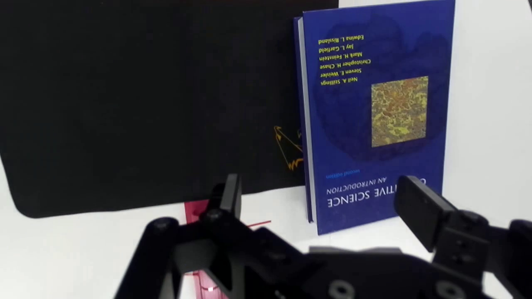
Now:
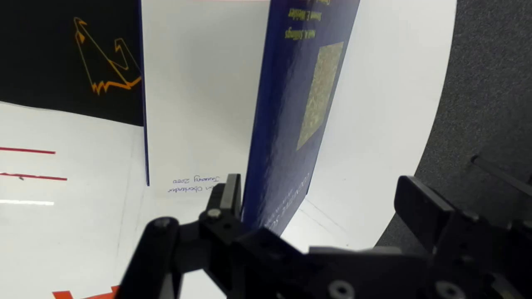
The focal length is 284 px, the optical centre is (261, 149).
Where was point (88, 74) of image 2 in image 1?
[285, 158]
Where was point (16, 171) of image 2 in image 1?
hidden
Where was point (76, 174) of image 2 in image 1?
[285, 232]
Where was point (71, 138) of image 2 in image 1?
[279, 207]
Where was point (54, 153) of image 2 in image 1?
[270, 221]
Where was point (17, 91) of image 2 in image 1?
[248, 185]
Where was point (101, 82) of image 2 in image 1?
[293, 161]
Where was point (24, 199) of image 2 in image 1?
hidden
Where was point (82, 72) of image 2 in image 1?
[282, 159]
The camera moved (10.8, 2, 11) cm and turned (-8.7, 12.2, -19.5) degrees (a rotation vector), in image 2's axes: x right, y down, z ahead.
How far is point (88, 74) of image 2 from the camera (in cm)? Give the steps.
Same point in image 1: (285, 158)
Lens distortion: small
Without the rotation = (285, 158) rotated by (8.7, -12.2, 19.5) degrees = (228, 113)
Parallax in x = 228 − 88 = 140 px
Pixels from centre = 228 − 261 = -33 px
Depth = (focal length × move right − pixels from centre × move ahead) ÷ parallax = (284 × 10.8 − (-33) × 11) ÷ 140 = (3067.2 − (-363)) ÷ 140 = 3430.2 ÷ 140 = 24.5 cm
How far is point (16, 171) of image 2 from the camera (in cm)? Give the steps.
Same point in image 1: hidden, so can't triangulate
Depth by eye ≈ 27.4 cm
